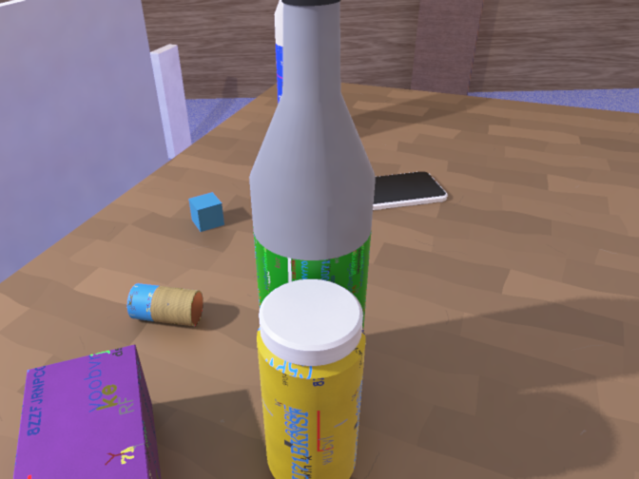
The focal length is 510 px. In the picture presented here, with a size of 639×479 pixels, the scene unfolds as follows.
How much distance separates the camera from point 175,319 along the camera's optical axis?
45.1cm

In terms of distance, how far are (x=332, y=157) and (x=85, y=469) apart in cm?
22.1

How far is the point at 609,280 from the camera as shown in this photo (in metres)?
0.529

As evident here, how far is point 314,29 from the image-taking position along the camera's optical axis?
251mm

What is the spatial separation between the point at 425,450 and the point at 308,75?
0.268 metres

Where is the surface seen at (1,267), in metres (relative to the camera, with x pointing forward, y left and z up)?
(0.908, 0.588, -0.052)

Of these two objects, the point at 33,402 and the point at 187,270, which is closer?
the point at 33,402

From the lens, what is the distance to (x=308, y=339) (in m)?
0.263

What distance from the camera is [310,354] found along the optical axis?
26.1 cm

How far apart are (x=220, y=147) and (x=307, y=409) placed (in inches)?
22.65

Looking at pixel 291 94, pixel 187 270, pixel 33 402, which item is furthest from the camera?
pixel 187 270

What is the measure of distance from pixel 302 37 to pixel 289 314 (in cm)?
14.3

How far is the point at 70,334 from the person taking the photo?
17.92 inches

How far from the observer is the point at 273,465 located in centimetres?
33.5

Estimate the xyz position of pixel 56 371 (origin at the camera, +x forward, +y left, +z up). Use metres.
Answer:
(0.334, 0.177, -0.089)

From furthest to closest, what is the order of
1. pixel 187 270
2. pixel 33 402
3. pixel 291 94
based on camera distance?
pixel 187 270, pixel 33 402, pixel 291 94

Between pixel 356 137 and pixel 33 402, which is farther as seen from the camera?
pixel 33 402

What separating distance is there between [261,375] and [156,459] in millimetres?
112

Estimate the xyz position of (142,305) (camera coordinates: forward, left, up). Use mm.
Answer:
(451, 159, -59)

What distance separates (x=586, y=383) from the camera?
0.423 meters

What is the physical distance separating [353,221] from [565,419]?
23.6cm

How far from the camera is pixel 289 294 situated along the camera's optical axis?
292 millimetres
